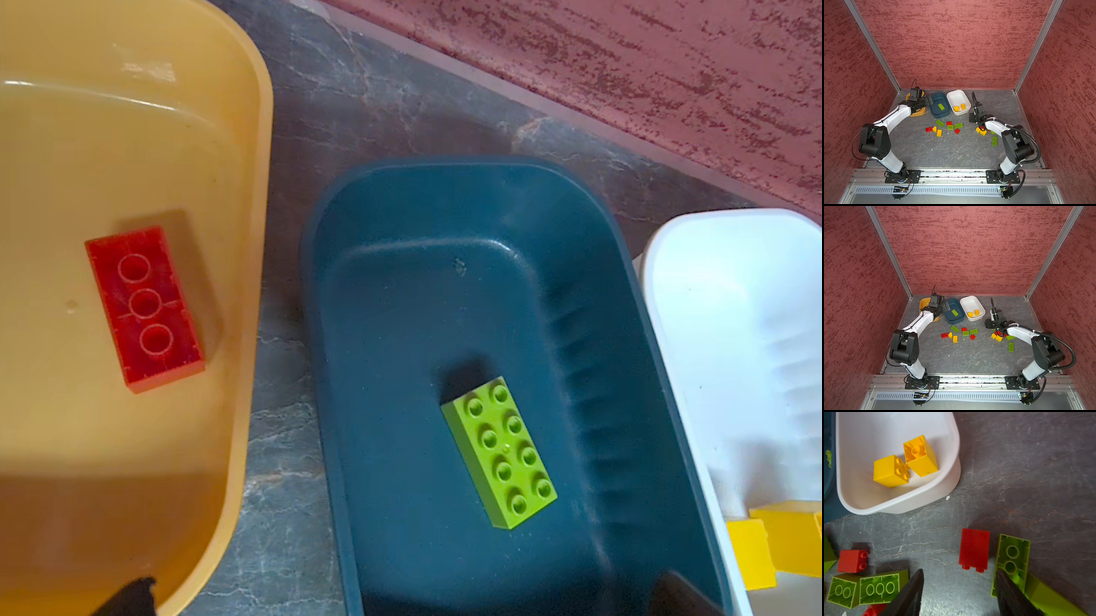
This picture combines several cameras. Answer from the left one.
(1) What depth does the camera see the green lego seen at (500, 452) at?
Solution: The camera is 24.9 cm from the green lego seen at (500, 452).
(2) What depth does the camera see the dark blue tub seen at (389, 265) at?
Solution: The camera is 27.9 cm from the dark blue tub seen at (389, 265).
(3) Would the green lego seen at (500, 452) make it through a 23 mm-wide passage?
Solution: Nope.
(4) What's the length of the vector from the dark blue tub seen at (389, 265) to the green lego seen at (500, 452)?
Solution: Roughly 11.0 cm in a straight line.
